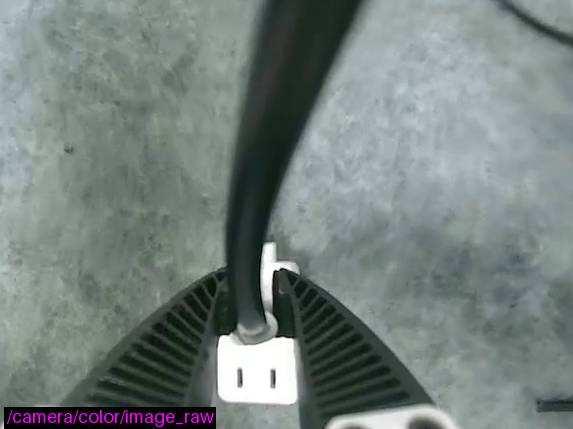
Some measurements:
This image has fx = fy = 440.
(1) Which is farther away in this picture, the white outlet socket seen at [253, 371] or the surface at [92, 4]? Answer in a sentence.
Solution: The surface at [92, 4] is further.
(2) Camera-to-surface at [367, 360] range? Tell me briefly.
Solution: Approximately 93 mm.
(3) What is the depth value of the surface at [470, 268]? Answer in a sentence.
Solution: Its depth is about 169 mm.
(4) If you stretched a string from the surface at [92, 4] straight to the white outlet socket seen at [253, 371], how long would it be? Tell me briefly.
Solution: 175 mm or so.
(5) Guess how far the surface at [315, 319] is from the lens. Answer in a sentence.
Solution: The surface at [315, 319] sits about 107 mm away.
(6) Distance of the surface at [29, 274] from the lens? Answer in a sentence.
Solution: It's 194 mm away.
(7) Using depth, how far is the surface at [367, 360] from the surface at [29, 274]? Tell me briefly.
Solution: Approximately 163 mm.
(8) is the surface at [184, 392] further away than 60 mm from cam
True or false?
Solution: true
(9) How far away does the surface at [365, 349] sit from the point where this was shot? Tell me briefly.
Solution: About 96 mm.
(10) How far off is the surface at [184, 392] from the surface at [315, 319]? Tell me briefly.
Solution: Around 36 mm, point to point.
